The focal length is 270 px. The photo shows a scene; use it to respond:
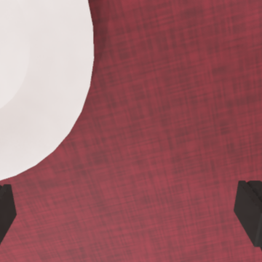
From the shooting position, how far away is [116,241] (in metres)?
0.224

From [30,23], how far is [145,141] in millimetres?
102

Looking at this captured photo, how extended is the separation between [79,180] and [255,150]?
0.128m

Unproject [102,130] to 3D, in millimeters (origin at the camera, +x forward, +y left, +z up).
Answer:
(186, 20, 1)

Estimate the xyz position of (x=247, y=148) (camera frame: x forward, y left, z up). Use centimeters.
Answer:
(19.2, -8.2, -1.2)

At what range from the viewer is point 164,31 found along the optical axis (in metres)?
0.161

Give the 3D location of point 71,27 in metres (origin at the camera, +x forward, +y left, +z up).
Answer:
(0.145, 0.032, 0.055)

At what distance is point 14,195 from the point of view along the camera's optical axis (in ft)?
0.674

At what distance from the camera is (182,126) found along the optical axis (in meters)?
0.185

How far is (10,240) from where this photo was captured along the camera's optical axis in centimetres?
22.2

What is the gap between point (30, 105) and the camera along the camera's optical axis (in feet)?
0.554

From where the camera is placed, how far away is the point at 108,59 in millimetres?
167

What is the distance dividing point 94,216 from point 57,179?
1.69 inches

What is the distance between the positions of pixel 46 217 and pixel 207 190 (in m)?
0.126

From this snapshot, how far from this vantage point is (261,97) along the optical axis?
0.178 m

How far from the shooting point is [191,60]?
168mm
